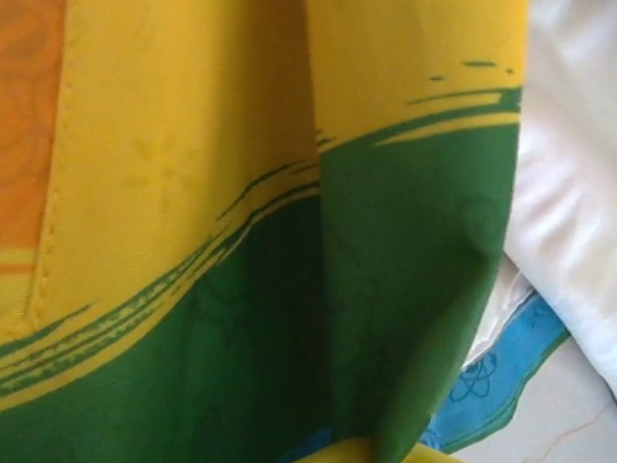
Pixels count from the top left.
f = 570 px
How far is point (555, 172) away from point (277, 140), in centimetres? -> 7.5
Quick one: how much further out is point (555, 172) than point (296, 331), in centimetres? -> 2.7
What's the spatial distance between point (296, 331) and point (555, 402), in centimetres? -> 10.8
Is point (604, 31) less than 9 centimetres from the camera? Yes or no? -> no
Looking at this photo, what's the depth of point (555, 402), in centimetres? -> 17.5
